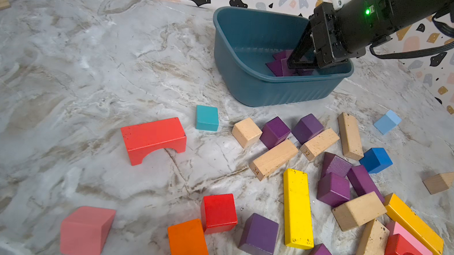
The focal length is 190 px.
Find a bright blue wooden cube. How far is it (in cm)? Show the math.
Location: (375, 160)
Edges: (368, 150), (381, 170)
Size in pixels = sqrt((381 - 368)^2 + (170 - 150)^2) = 24 px
Physical size ≈ 3.5 cm
Distance from the camera = focal length * physical size / size in pixels = 190 * 3.5 / 24 = 27.7 cm
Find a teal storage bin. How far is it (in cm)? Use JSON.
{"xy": [254, 34], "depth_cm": 36.4}
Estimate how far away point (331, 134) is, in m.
0.31
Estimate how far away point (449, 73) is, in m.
0.55
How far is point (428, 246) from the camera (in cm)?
26.5
